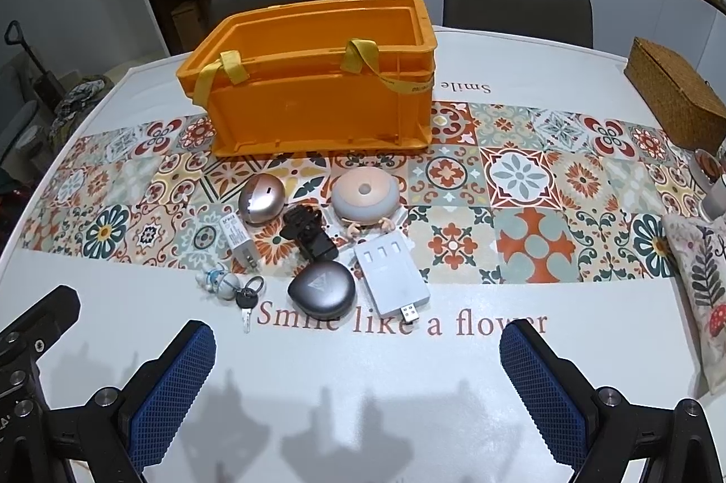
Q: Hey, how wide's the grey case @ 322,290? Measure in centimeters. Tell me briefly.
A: In reality, the grey case @ 322,290 is 5.4 cm wide.
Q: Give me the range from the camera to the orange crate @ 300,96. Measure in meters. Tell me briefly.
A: Measured from the camera, the orange crate @ 300,96 is 0.360 m away.
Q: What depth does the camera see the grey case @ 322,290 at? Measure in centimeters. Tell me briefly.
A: Relative to the camera, the grey case @ 322,290 sits at a depth of 29.7 cm.
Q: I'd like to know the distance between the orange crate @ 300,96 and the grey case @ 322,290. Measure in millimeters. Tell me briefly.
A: The Euclidean distance from the orange crate @ 300,96 to the grey case @ 322,290 measures 211 mm.
